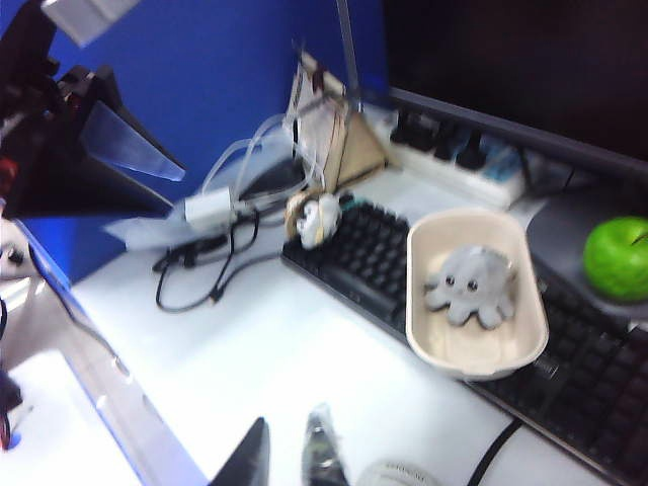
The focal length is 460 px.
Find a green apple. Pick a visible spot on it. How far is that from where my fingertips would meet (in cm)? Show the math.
Where the fingertips would meet: pixel (286, 420), depth ~ 9.6 cm
Green apple: pixel (615, 255), depth ~ 43.3 cm
Forward = object depth - fingertip depth = 43.3 - 9.6 = 33.7 cm
Right of the fingertips ~ 27.6 cm
Down from the fingertips ~ -2.4 cm
Total distance = sqrt(forward**2 + right**2 + down**2) = sqrt(33.7**2 + 27.6**2 + (-2.4)**2) = 43.6 cm
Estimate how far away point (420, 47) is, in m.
0.532
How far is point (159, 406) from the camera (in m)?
0.497
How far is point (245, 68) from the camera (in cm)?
71.8
